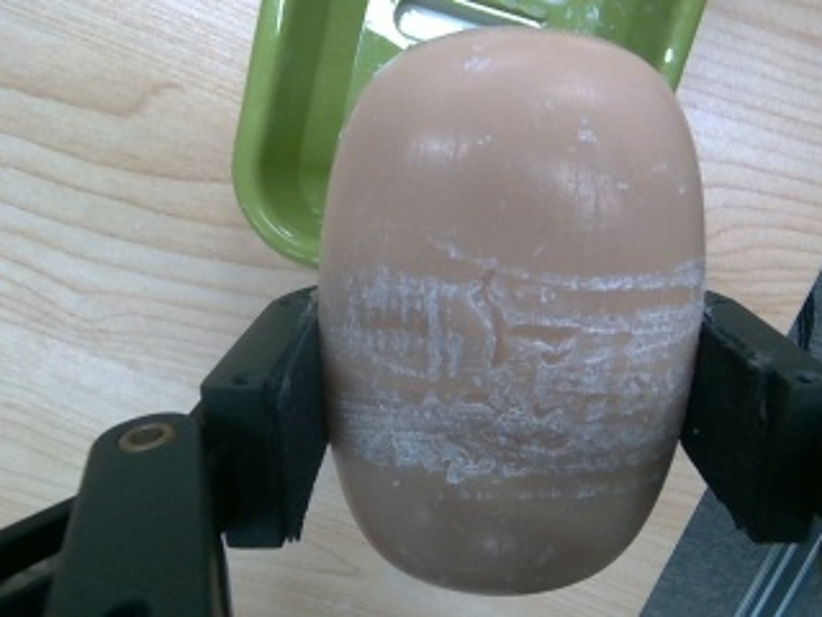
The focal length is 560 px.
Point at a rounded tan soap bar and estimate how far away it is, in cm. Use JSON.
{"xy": [509, 260], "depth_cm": 6.9}
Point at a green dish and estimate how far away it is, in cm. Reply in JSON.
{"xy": [324, 44], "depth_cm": 13.2}
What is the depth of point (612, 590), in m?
0.198
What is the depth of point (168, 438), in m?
0.065
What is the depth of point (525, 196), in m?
0.068
